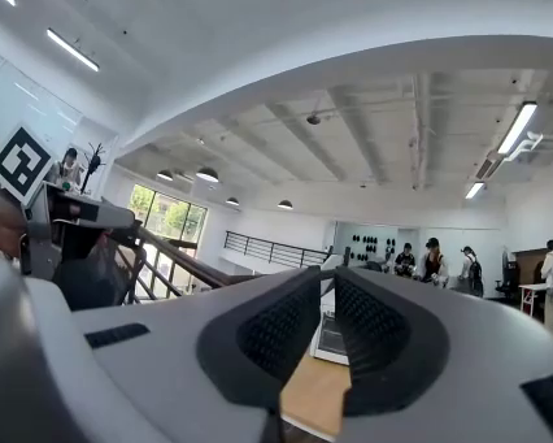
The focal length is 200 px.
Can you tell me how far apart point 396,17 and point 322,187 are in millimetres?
6937

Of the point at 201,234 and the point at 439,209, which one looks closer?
the point at 439,209

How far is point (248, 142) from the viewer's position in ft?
17.380

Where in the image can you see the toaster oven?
[330,339]

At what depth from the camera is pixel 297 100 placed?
327.4 centimetres

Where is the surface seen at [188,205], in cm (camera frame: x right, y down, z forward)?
(-410.1, -60.6, 922.3)

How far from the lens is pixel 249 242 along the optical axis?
9.101 m

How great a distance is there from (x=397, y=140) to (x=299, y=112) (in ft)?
7.610

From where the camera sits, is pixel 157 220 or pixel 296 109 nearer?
pixel 296 109

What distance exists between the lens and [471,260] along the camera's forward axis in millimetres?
3703

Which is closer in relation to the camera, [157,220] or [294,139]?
[294,139]

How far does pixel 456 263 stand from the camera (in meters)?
4.543

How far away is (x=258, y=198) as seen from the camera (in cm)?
886.8

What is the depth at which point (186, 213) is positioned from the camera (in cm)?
918.7

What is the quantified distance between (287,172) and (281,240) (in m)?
2.875

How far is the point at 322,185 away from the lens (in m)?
7.400

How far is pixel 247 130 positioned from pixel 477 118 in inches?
210.94

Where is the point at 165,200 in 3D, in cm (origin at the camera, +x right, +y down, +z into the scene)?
(-480.9, -71.3, 833.4)
